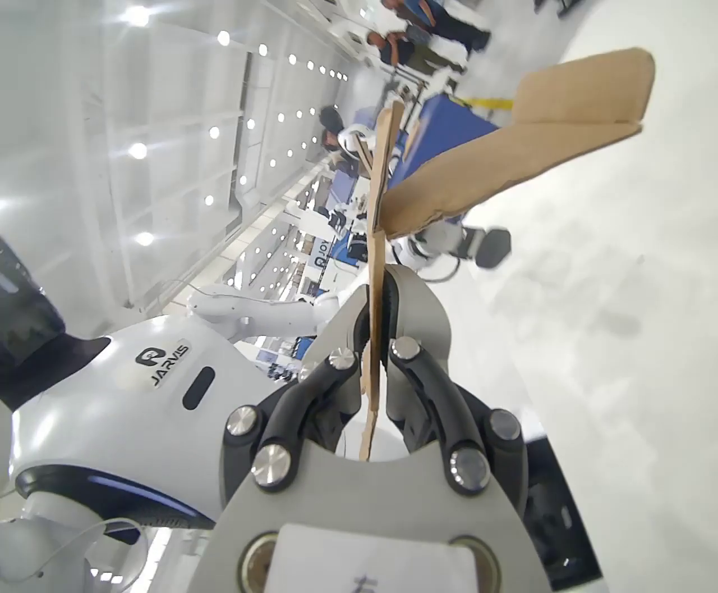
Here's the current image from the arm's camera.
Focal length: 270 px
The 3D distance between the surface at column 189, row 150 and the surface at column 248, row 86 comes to 185.7 cm.
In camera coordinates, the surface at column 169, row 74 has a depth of 334.2 cm.
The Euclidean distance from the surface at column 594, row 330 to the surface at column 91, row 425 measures 59.9 cm.
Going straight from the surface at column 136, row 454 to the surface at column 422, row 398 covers 40.2 cm.
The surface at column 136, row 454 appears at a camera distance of 29.0 cm.
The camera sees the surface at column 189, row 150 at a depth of 414.7 cm.
